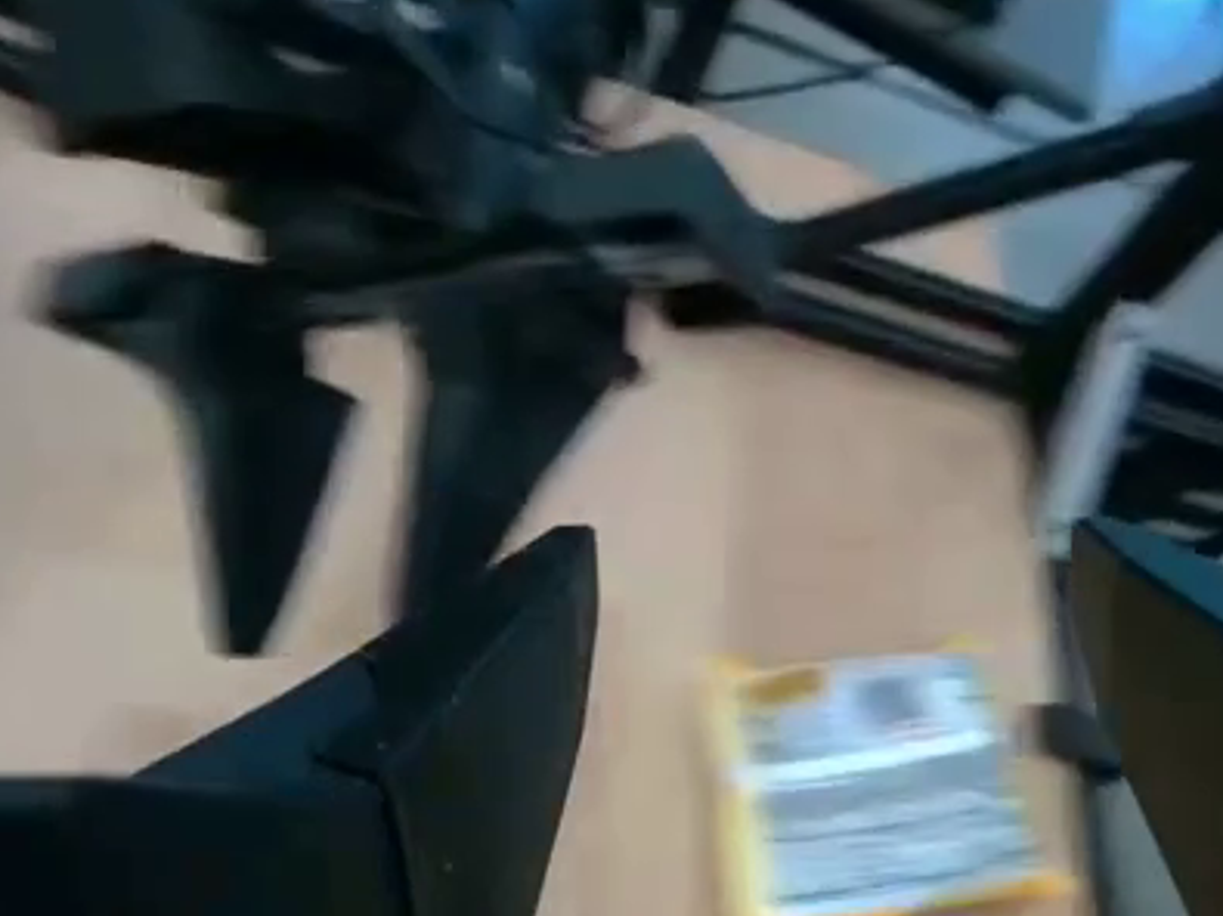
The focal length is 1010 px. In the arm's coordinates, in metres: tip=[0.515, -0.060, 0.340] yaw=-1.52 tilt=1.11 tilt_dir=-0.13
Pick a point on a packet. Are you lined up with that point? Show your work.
Packet: pixel (880, 778)
Going straight down, the gripper lands: below the image
Gap right in the image ≈ 0.161 m
Gap up in the image ≈ 0.095 m
Image right, in the arm's axes = (cos(yaw), sin(yaw)) = (cos(-1.52), sin(-1.52)) = (0.051, -0.999)
Image up, in the arm's axes = (-sin(yaw), cos(yaw)) = (0.999, 0.051)
Move = gap right × image right + gap up × image up = 0.161 × (0.051, -0.999) + 0.095 × (0.999, 0.051) = (0.103, -0.156) m
Target = tip + move = (0.515, -0.060) + (0.103, -0.156) = (0.618, -0.216) m
Length of the move = √(0.103² + (-0.156)²) = 0.187 m
Lined up (within 0.02 m)? 0.187 ≥ 0.02, so no
